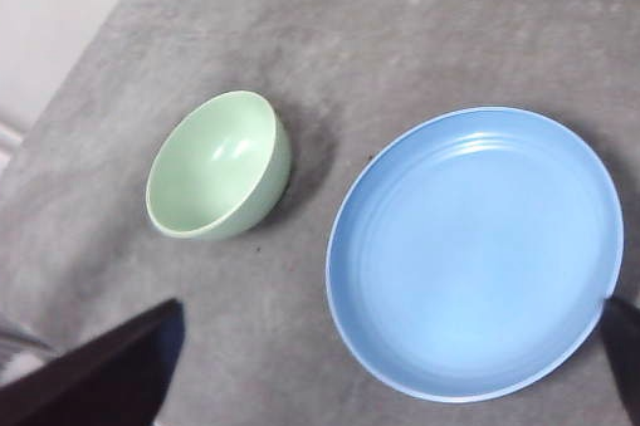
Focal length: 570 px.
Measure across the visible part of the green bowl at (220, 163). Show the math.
Real span: about 13.5 cm
Opposite edges: (150, 217), (283, 128)
Span in the image = sqrt((283 - 150)^2 + (217 - 128)^2) = 160 px
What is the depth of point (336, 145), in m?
0.48
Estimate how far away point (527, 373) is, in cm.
31.3
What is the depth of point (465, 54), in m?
0.47
